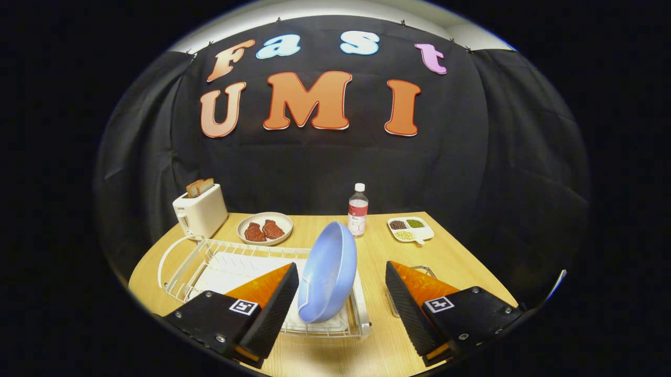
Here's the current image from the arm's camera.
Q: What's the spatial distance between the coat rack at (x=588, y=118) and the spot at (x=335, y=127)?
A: I can't spot any coat rack.
Q: Looking at this photo, what's the depth of the spot at (x=294, y=80)?
A: 522 mm
Q: Where in the image can you see the dish rack?
A: (x=209, y=262)
Q: What's the as-the-crow-flies distance from the spot at (x=316, y=155) to the spot at (x=372, y=134)?
A: 239 mm
